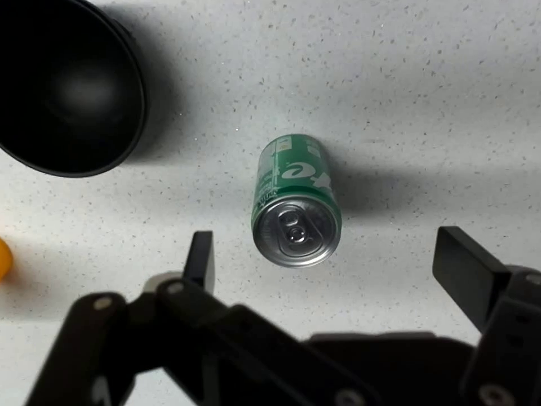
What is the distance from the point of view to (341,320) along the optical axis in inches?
16.83

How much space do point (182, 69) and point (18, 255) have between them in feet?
0.837

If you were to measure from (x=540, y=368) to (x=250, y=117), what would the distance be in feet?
0.896

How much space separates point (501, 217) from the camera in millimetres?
365

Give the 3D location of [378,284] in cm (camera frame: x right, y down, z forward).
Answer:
(10.3, 7.8, 40.4)

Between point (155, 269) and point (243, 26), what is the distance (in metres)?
0.240

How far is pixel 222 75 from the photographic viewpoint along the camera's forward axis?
309mm

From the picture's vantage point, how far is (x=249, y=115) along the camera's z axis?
0.324 m

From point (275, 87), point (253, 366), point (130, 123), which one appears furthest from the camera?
point (275, 87)

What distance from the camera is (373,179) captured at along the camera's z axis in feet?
1.145

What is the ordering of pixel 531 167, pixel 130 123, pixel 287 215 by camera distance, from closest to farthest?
pixel 287 215 < pixel 130 123 < pixel 531 167

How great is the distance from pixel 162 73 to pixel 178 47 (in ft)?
0.076

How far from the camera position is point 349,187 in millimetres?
353

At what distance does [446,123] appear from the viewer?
12.78 inches

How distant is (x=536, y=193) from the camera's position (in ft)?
1.156

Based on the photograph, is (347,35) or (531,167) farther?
(531,167)

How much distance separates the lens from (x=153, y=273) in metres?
0.403

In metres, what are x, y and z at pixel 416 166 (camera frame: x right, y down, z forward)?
(0.119, -0.030, 0.343)

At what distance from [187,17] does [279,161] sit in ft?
0.402

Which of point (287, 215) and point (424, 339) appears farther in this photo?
point (287, 215)

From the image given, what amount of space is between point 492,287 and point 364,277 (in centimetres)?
27.9

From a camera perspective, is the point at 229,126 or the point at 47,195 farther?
the point at 47,195

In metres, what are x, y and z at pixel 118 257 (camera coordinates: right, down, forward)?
(-0.149, 0.053, 0.395)
